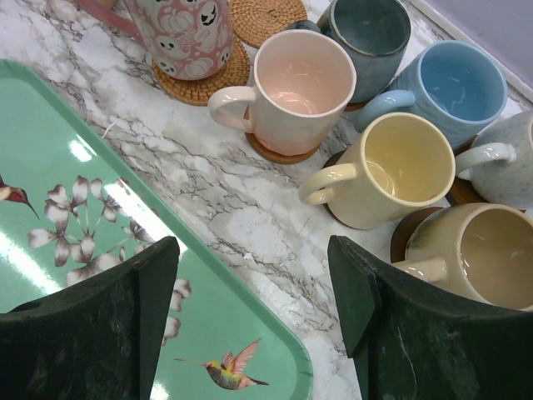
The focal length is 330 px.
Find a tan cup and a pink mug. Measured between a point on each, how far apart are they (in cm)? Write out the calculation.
Tan cup: pixel (396, 170), depth ≈ 32.7 cm
Pink mug: pixel (186, 33), depth ≈ 28.1 cm
Offset across the image ≈ 22.9 cm
Depth offset = 32.7 - 28.1 = 4.6 cm
Distance = sqrt(offset across the image^2 + depth offset^2) = sqrt(22.9^2 + 4.6^2) = 23.4 cm
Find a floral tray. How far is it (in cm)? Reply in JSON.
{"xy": [78, 212], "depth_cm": 30.5}
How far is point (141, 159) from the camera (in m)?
0.332
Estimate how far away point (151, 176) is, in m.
0.329
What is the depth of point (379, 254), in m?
0.342
